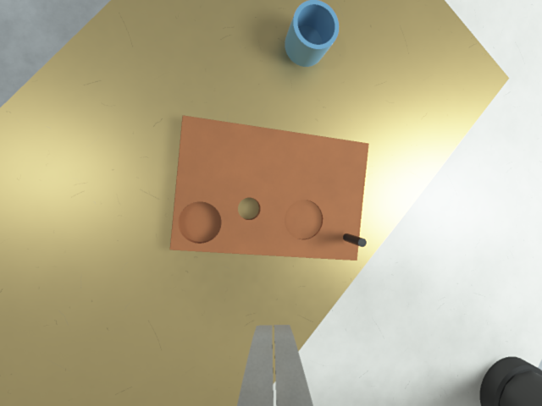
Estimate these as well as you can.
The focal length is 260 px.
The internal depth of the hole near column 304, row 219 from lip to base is 3 millimetres.
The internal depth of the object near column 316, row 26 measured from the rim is 30 millimetres.
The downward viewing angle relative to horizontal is 79 degrees.
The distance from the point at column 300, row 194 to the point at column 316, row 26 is 176 millimetres.
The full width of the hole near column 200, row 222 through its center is 41 millimetres.
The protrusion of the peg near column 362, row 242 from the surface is 33 millimetres.
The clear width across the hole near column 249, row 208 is 23 millimetres.
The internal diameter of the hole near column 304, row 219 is 42 millimetres.
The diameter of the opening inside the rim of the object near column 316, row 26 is 37 millimetres.
